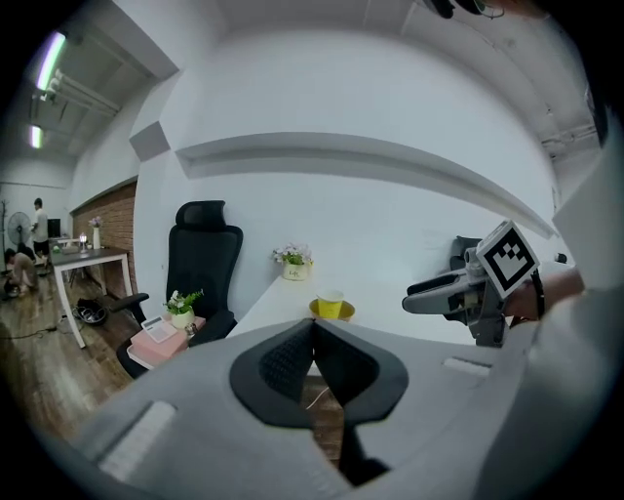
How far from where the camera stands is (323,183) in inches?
30.26

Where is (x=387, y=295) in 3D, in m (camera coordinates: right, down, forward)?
(0.318, 0.199, 0.568)

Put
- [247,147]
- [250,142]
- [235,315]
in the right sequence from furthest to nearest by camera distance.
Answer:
[235,315] > [247,147] > [250,142]

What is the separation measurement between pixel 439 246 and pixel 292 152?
108.9 cm

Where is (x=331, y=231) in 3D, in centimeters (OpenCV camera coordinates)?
(10.2, -9.0, 79.7)

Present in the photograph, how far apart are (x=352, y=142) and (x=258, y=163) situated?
0.534m

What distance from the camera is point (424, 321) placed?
1.161 ft

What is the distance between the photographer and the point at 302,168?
76.2cm

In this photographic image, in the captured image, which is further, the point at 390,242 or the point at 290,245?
the point at 390,242

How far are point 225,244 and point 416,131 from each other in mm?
1213

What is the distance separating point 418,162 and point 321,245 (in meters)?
0.793

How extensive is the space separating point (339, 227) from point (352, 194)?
0.194 m

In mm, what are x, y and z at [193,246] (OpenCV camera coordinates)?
(-675, -10, 703)

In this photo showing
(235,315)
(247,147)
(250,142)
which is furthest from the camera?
(235,315)

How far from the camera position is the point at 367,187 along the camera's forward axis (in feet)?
2.510

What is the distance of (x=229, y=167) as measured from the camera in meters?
0.767

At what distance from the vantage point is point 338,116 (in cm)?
58.1

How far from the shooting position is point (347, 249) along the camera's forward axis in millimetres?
806

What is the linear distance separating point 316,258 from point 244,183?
0.610 metres

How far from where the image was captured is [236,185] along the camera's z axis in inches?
30.69

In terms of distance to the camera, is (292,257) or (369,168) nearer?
(292,257)

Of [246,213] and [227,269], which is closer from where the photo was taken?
[227,269]

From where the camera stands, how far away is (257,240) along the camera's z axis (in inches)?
31.99
